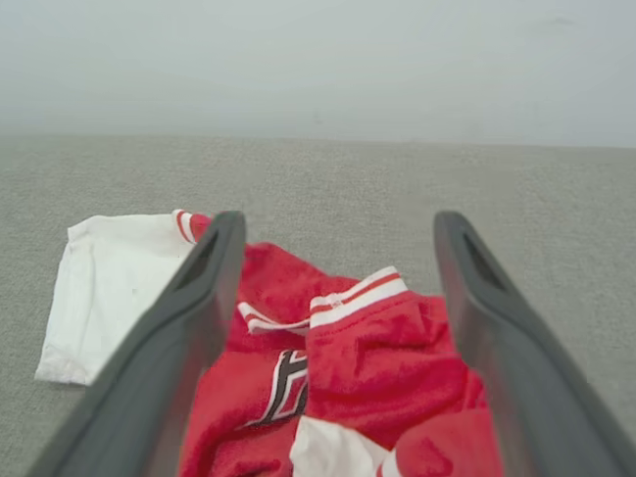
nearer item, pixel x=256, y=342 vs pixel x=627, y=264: pixel x=256, y=342
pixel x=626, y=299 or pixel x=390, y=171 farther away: pixel x=390, y=171
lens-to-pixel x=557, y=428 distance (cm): 6.5
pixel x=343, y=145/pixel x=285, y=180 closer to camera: pixel x=285, y=180
